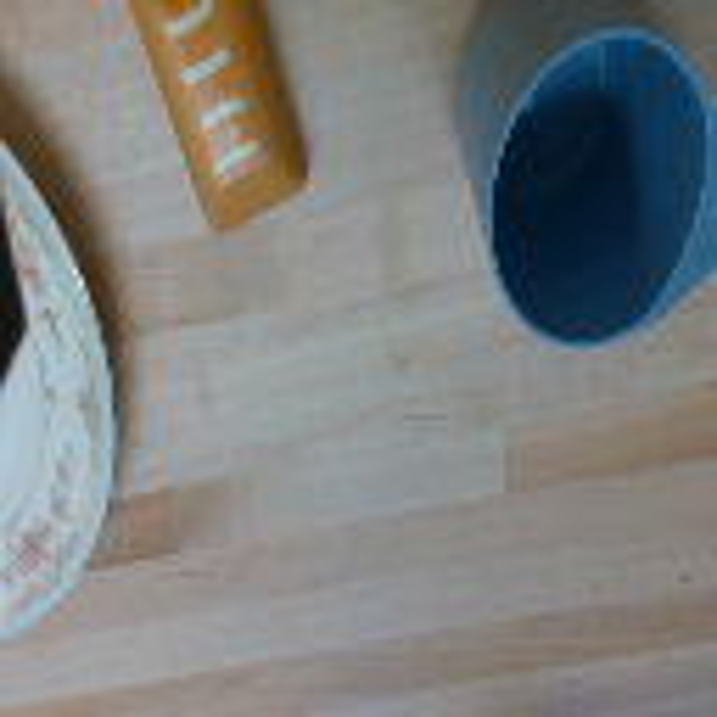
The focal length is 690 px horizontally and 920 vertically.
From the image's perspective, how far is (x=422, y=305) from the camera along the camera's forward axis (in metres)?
0.35

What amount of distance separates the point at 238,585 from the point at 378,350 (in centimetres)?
14.2

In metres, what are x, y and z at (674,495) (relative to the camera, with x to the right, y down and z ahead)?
(0.179, 0.059, 0.396)

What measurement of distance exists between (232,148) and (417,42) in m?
0.09

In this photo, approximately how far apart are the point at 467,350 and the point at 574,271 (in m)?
0.09

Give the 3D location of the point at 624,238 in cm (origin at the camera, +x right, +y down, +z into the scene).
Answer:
(10.9, -3.7, 28.8)

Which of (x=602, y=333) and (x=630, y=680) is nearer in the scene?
(x=602, y=333)

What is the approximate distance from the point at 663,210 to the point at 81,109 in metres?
0.26

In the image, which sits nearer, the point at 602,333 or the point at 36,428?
the point at 602,333

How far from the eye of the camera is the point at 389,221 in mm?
340

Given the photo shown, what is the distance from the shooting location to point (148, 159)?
0.33 m

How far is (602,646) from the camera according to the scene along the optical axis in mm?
434

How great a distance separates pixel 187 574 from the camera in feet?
1.34

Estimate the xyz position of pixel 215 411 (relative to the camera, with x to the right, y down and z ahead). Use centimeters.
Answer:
(-7.8, 2.2, 37.5)

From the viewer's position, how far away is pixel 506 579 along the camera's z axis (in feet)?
1.36

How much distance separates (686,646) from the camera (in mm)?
434

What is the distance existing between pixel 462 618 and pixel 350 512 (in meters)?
0.09

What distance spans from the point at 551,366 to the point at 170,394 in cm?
20.4

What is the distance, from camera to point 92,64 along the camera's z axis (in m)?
0.32

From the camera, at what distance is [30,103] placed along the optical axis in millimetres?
322
